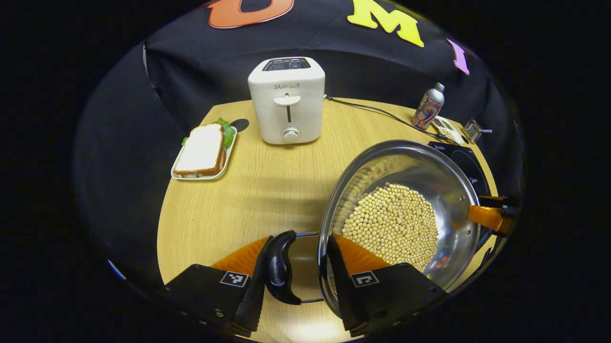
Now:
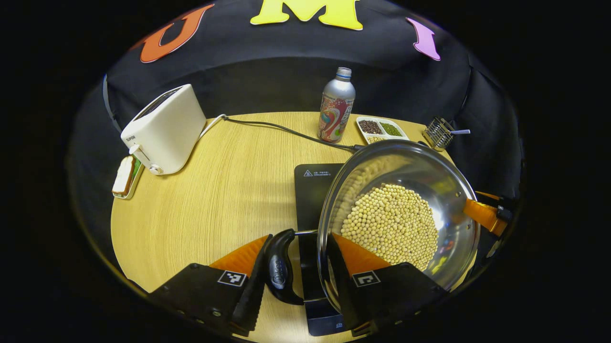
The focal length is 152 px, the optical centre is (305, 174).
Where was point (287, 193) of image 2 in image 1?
hidden
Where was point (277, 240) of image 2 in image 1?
on the gripper
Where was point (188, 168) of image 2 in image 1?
hidden
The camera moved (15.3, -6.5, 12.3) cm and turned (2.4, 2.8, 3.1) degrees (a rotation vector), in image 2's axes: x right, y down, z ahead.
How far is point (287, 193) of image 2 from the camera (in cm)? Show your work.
Same point in image 1: hidden, so can't triangulate
Depth by eye ≈ 24.5 cm
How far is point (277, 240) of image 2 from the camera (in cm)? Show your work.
Same point in image 1: it moves with the camera, so can't triangulate
Depth by eye ≈ 11.7 cm
